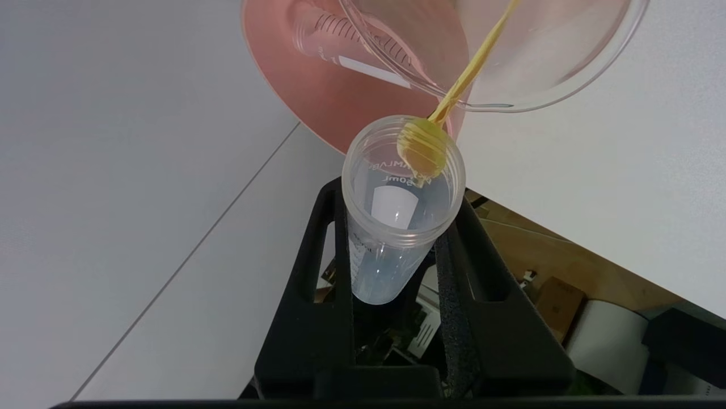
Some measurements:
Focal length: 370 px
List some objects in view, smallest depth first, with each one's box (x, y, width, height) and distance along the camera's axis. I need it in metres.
1. clear glass bowl: [340, 0, 308, 112]; 0.209 m
2. pink plate: [240, 0, 223, 153]; 0.291 m
3. white paper roll: [565, 301, 84, 93]; 2.145 m
4. brown cardboard box: [535, 277, 50, 66]; 2.318 m

